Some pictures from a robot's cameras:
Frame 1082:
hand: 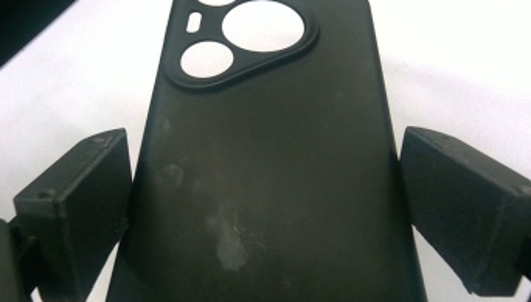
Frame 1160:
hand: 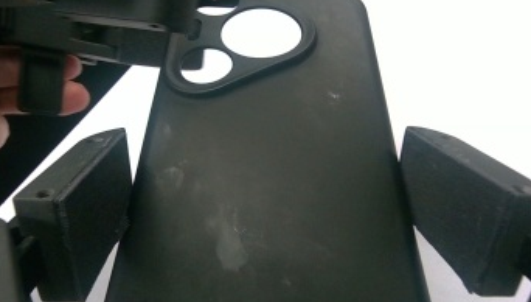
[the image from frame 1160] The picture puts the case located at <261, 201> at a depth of 84 mm.
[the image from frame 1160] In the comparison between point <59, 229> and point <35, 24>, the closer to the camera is point <59, 229>.
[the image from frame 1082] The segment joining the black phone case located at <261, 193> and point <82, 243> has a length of 42 mm.
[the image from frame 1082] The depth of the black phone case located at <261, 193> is 87 mm.
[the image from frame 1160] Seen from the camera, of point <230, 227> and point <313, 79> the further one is point <313, 79>.
